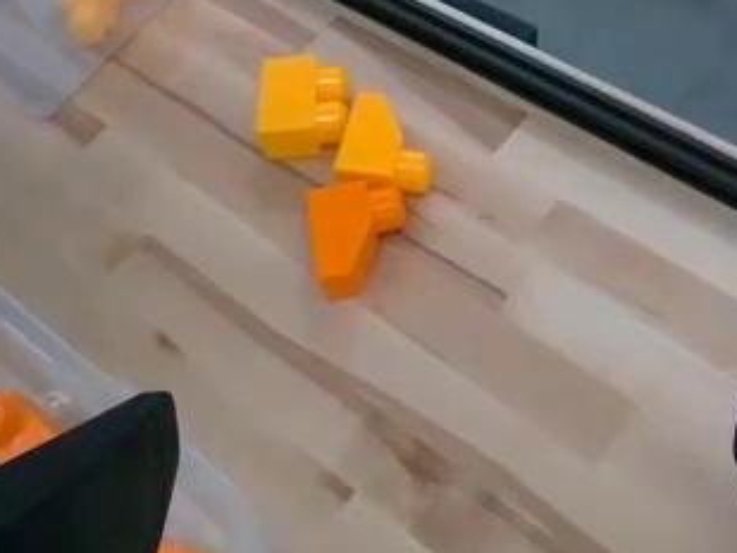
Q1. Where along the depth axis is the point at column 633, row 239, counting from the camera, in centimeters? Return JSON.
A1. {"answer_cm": 46.6}

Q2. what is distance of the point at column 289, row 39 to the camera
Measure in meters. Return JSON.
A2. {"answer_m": 0.590}

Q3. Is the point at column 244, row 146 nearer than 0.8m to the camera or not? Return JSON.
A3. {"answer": true}

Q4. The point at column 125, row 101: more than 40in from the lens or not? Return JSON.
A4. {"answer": false}

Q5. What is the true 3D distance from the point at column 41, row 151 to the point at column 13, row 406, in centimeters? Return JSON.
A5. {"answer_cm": 22.9}

